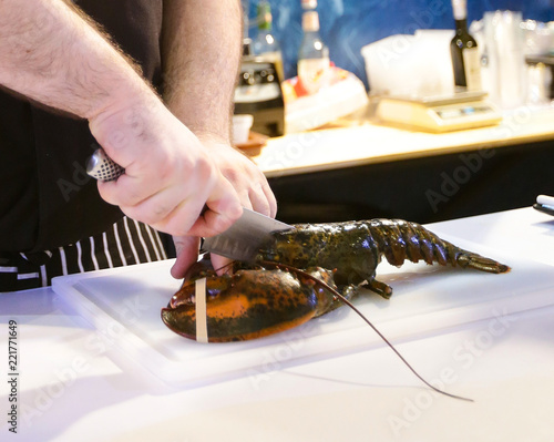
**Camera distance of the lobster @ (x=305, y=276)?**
Approx. 110.4 cm.

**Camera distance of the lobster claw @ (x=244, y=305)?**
Approx. 107.4 cm.

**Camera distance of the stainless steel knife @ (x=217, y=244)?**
Approx. 116.7 cm.

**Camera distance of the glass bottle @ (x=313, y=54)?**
Approx. 244.8 cm.

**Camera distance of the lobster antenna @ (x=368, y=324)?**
Approx. 108.5 cm.

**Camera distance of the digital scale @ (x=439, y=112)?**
Approx. 223.5 cm.

